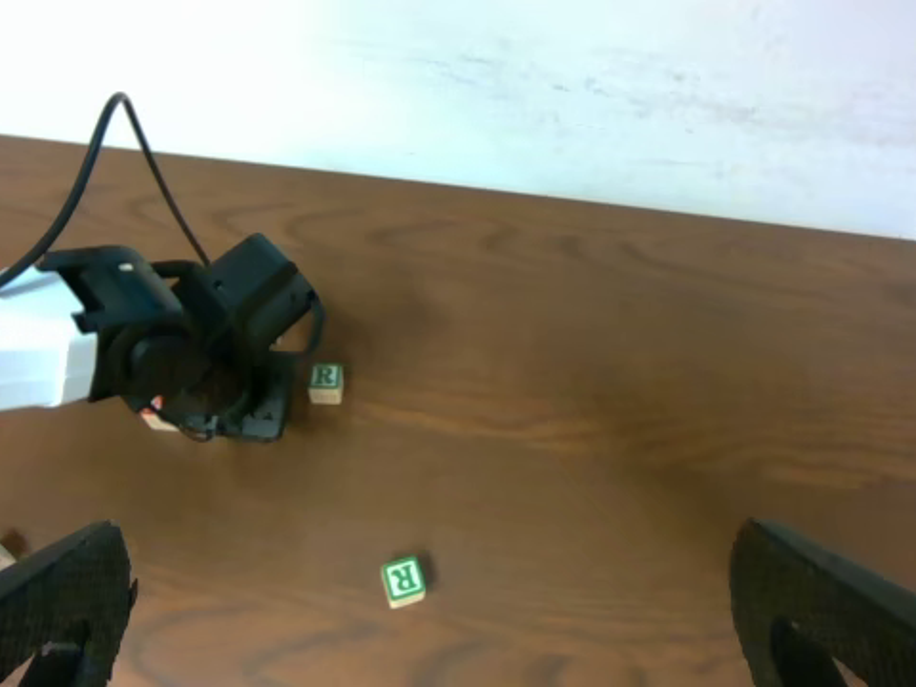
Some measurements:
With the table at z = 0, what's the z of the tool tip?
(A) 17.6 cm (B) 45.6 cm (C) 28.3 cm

(B)

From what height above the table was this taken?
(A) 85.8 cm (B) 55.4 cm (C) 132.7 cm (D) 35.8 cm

(B)

